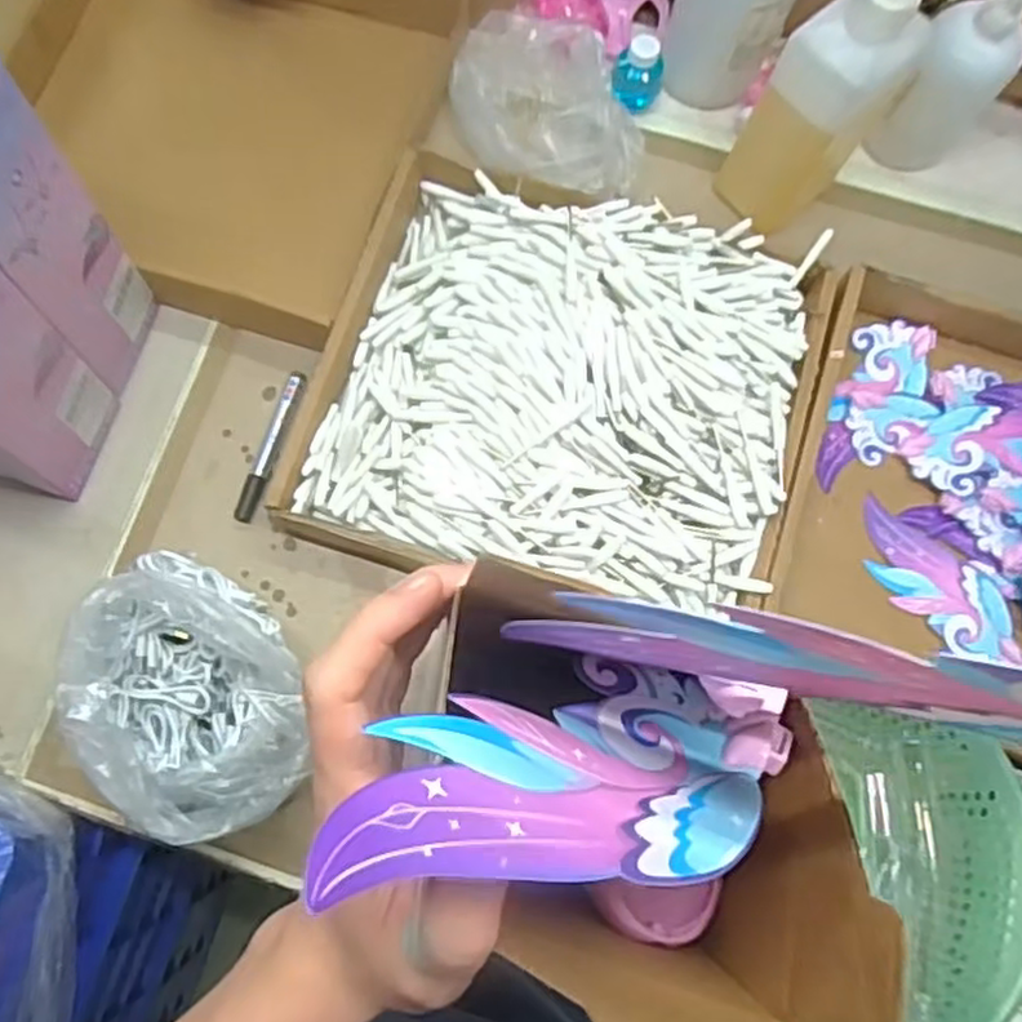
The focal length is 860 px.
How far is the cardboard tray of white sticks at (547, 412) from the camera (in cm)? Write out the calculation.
Endpoints: (321, 351), (788, 441)
Physical span ≈ 38.4 cm
Apparent span = √((788 - 321)² + (441 - 351)²) = 476 px
Depth = focal length · physical span / apparent span = 860 · 38.4 / 476 = 69.4 cm
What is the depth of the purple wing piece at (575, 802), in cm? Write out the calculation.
Endpoints: (349, 796), (780, 766)
Physical span ≈ 11.1 cm
Apparent span = √((780 - 349)² + (796 - 766)²) = 432 px
Depth = focal length · physical span / apparent span = 860 · 11.1 / 432 = 22.1 cm
